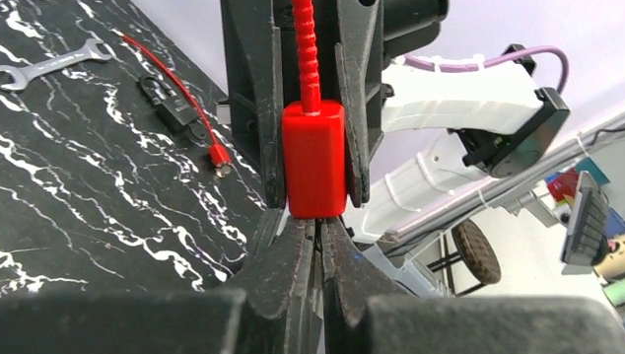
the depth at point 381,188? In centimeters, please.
56 cm
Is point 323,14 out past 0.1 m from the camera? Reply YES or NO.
YES
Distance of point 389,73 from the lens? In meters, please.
0.34 m
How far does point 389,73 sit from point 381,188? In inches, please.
10 in
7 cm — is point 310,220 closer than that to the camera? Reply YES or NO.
NO
